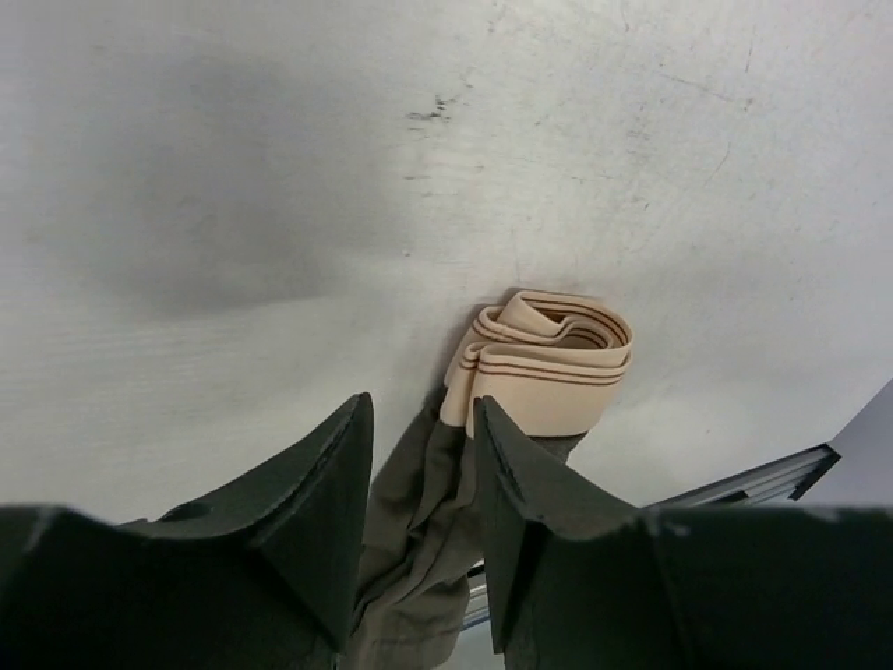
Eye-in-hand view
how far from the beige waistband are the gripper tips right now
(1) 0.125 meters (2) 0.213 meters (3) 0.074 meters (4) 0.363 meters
3
